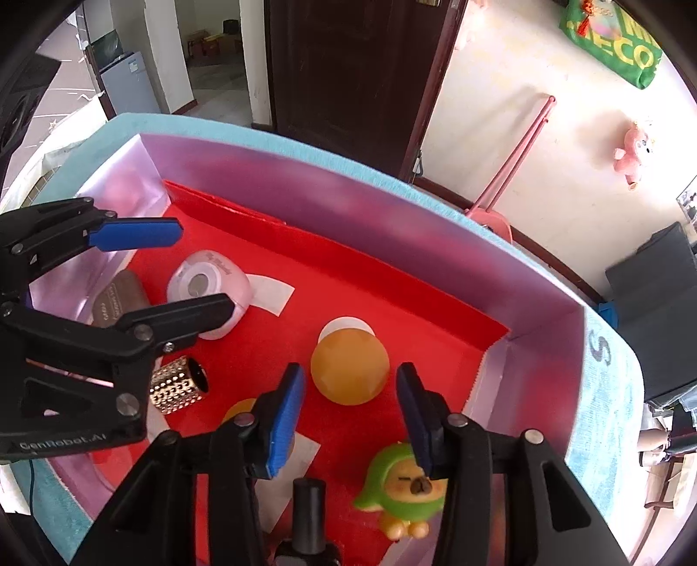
Is the amber ball at (350, 367) at less than 20 centimetres from the camera? (yes/no)
yes

Identify whichever of the point at (250, 396) and the point at (488, 440) lies farther from the camera.
the point at (250, 396)

Quick one: depth of the point at (170, 304) in cm? No need to be exact. Say it as you would aloud.
eight centimetres

Of the point at (375, 112) and the point at (469, 386), is the latter farther from the camera? (yes/no)
no

i need the depth for the point at (505, 379)
I need it in cm. No need to be exact. Say it as you would aloud.
fourteen centimetres

From the point at (505, 379), how far is the amber ball at (350, 367) in cm? No need to be exact. Say it as you would aloud.
ten centimetres

